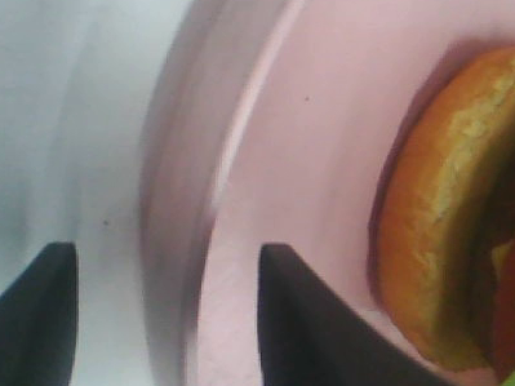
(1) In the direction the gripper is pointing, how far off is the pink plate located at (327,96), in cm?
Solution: 6.1 centimetres
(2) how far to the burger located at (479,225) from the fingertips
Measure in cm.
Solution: 10.4 centimetres
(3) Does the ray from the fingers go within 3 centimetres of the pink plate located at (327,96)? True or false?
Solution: false
